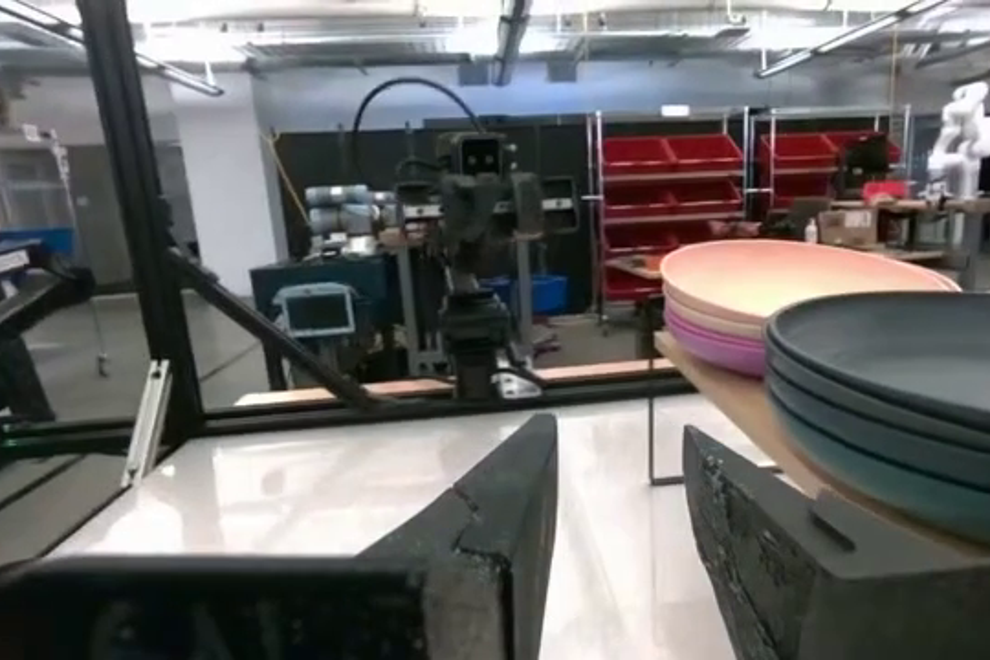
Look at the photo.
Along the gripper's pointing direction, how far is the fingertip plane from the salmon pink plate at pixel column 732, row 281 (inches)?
approximately 13.6 inches
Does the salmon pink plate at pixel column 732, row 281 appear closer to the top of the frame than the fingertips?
yes
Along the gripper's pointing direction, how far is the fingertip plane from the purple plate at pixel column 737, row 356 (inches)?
approximately 9.8 inches
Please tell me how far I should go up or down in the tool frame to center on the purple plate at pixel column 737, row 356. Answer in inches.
3.5 inches down
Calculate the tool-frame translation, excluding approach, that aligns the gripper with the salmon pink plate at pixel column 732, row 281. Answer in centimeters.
12.7 centimeters to the right, then 6.9 centimeters down
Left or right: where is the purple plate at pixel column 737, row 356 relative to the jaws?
right
